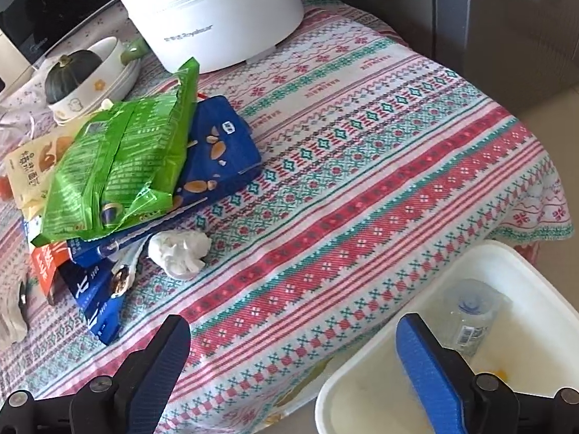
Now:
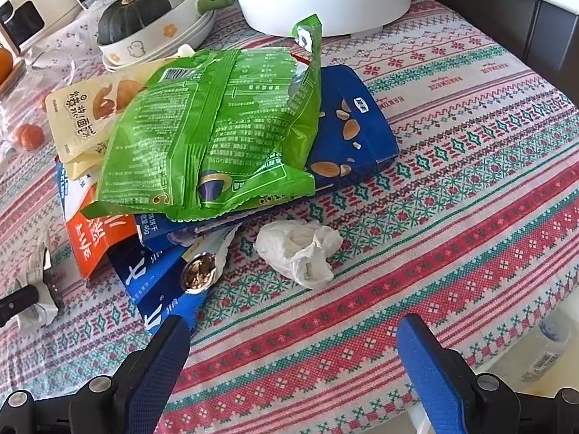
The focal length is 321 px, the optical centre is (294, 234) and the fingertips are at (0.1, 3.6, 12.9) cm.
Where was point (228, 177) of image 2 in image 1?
[119, 204]
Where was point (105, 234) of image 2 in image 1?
[53, 258]
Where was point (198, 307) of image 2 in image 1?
[121, 307]
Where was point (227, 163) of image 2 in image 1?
[117, 194]
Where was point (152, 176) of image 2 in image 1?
[74, 211]
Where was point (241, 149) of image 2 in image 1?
[126, 183]
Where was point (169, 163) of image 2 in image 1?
[82, 200]
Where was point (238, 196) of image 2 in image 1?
[125, 217]
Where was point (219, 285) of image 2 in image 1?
[134, 288]
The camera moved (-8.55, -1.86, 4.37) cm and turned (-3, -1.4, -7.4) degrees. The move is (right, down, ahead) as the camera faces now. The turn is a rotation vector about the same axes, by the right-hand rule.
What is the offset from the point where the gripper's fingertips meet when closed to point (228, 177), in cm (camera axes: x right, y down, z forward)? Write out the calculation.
Same point in image 1: (119, 204)
Lens distortion: too large to triangulate
Estimated depth ≈ 17.3 cm
Right of the camera = (x - centre x) × depth / focal length = (228 - 294) × 17.3 / 321 = -3.6 cm
Down from the camera = (y - centre y) × depth / focal length = (177 - 234) × 17.3 / 321 = -3.1 cm
From the fingertips = (right, down, depth) - fingertips = (-3.6, -3.1, 17.3) - (0.1, 3.6, 12.9) = (-3.7, -6.7, 4.4) cm
Would the fingertips close on that exact spot? no
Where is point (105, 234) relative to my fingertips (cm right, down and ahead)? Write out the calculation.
Same point in image 1: (53, 258)
Lens distortion: too large to triangulate
Estimated depth ≈ 19.8 cm
Right of the camera ≈ -13.3 cm
Down from the camera ≈ 0.0 cm
From the fingertips = (right, down, depth) - fingertips = (-13.3, 0.0, 19.8) - (0.1, 3.6, 12.9) = (-13.4, -3.6, 6.9) cm
Would the fingertips close on that exact spot? no
